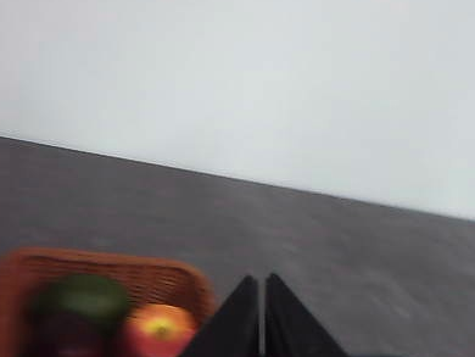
Is the green fruit at (83, 294) left or right of the robot hand?
Left.
The gripper should point straight at the apple at (154, 335). How far must it move in each in-plane direction?
8.9 cm left / 22.0 cm down.
how much sideways and how much vertical for the gripper to target the basket at (9, 352)
19.6 cm left / 21.9 cm down.
What distance separates the apple at (154, 335) from the camera?
44.9 cm.
In the gripper's own coordinates, how far up or down is the green fruit at (83, 294) from its approach axis?
20.2 cm down.
Along the approach axis only, how far from the fingertips to the green fruit at (83, 294)?
29.6 cm.
